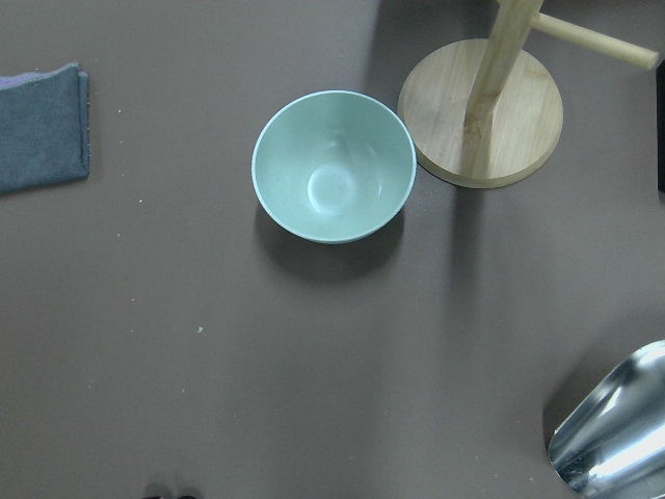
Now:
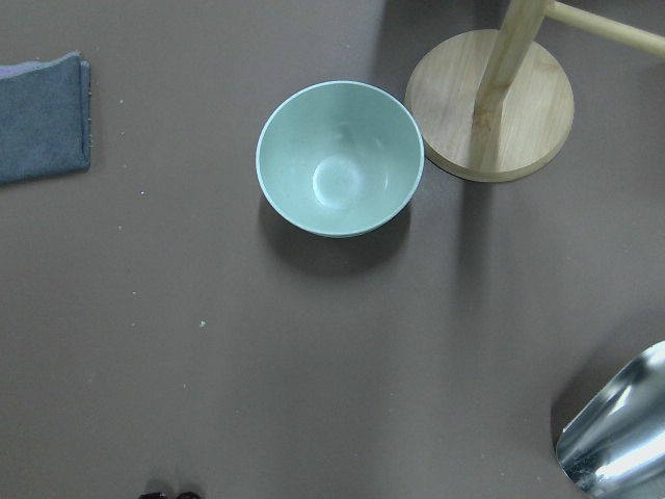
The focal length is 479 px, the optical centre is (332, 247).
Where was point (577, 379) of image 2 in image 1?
[568, 381]
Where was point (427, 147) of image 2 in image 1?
[419, 154]
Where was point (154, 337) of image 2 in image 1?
[152, 343]
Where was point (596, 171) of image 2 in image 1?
[586, 176]
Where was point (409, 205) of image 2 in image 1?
[403, 211]
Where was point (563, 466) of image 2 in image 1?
[556, 467]
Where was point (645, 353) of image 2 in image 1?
[635, 355]
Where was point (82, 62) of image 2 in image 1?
[81, 73]
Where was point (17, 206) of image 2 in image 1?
[16, 215]
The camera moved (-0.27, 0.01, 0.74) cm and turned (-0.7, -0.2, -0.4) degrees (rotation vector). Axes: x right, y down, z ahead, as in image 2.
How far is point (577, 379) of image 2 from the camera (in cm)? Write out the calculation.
In image 1: (568, 381)
Lens distortion: small
Without the rotation = (568, 381) rotated by (0.7, 0.2, 0.4) degrees = (568, 377)
Parallax in x = 568 − 577 = -9 px, too small to triangulate
Depth by eye ≈ 38.0 cm
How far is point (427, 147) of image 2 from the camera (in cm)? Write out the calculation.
In image 1: (419, 154)
Lens distortion: small
Without the rotation = (419, 154) rotated by (0.7, 0.2, 0.4) degrees = (422, 148)
Parallax in x = 422 − 427 = -5 px, too small to triangulate
Depth by eye ≈ 42.7 cm
